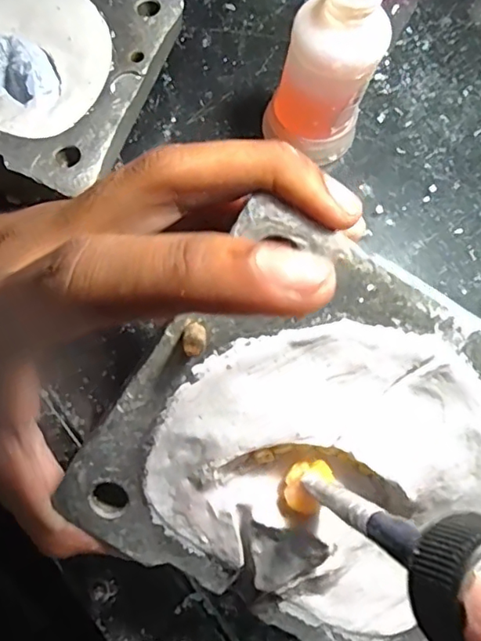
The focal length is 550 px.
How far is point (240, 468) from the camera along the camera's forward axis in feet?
0.56

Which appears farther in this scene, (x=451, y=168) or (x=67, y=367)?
(x=451, y=168)

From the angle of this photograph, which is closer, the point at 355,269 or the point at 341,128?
the point at 355,269

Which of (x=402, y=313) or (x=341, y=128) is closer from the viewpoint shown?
(x=402, y=313)

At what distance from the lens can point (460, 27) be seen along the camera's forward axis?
0.30 metres

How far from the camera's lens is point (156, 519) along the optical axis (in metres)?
0.17

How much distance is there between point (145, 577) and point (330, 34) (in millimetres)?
215

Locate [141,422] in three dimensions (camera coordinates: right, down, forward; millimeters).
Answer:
(-29, 29, 161)

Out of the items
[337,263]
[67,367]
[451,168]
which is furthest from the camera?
[451,168]

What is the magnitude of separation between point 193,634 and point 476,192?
0.22 metres

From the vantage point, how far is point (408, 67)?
287 millimetres

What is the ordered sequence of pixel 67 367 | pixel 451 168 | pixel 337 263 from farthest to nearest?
pixel 451 168 > pixel 67 367 > pixel 337 263

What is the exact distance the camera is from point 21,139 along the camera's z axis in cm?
21.1

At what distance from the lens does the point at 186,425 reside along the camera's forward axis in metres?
0.16

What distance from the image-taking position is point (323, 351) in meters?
0.15

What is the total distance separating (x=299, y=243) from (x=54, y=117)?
137 millimetres

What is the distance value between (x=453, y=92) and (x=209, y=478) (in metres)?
0.23

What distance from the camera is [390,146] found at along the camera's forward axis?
0.903 ft

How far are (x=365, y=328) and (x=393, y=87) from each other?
18.5 cm

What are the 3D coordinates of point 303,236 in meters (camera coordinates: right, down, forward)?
(0.016, -0.022, 0.143)

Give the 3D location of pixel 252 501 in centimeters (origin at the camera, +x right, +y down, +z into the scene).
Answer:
(0.2, 5.1, 17.0)

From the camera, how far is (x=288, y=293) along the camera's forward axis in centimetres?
9.6

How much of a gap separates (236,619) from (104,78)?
0.718 ft
